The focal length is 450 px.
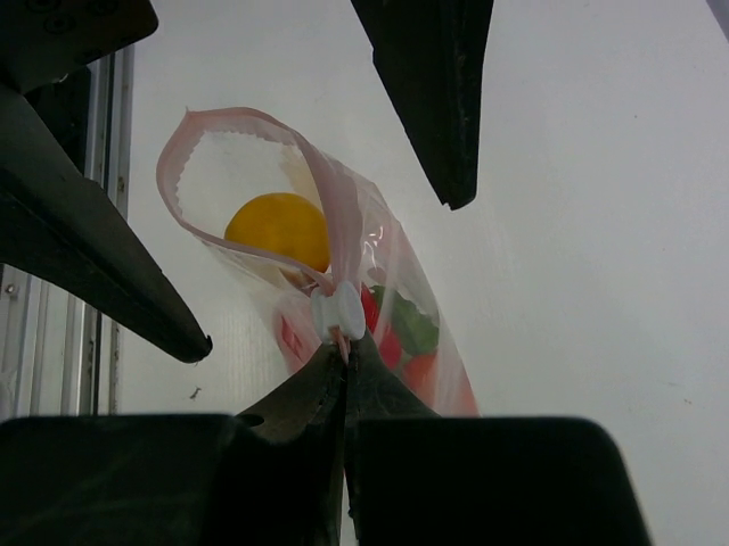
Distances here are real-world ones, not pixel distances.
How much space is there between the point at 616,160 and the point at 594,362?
0.22 metres

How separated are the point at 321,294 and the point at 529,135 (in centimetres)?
43.0

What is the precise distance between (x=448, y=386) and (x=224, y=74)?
1.441 ft

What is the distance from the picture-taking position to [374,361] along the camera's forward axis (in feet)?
0.35

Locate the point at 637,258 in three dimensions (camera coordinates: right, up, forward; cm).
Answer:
(26.2, 1.7, 43.3)

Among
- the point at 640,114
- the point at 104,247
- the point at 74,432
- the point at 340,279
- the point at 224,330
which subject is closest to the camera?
the point at 74,432

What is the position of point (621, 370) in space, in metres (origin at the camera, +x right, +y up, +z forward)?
(0.228, -0.084, 0.400)

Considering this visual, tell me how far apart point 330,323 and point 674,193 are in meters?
0.47

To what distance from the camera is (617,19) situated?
52.9 centimetres

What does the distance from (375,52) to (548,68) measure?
47.4 cm

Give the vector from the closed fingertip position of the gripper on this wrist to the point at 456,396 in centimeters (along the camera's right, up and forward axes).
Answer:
(8.3, -8.6, 24.3)

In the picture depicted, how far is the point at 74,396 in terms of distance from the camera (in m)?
0.42

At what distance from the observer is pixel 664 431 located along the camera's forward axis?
1.249ft

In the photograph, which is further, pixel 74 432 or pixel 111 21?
pixel 111 21

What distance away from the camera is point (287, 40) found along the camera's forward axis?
1.797 ft

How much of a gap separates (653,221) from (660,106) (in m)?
0.14

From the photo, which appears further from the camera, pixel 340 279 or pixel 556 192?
pixel 556 192

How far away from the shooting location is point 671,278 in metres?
0.42

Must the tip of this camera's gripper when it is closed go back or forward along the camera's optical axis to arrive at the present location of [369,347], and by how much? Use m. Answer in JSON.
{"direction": "back", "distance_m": 0.030}

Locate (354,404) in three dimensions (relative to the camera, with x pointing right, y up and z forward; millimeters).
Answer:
(-2, -24, 83)

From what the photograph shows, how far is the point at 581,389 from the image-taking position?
1.299ft

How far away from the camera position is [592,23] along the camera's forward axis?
530mm

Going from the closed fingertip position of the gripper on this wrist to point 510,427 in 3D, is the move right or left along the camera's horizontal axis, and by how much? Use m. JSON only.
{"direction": "right", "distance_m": 0.016}

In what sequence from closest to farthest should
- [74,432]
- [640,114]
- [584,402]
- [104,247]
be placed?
[74,432] → [104,247] → [584,402] → [640,114]

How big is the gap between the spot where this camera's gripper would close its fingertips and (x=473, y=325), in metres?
0.29

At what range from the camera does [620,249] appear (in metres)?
0.44

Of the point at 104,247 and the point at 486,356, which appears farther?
the point at 486,356
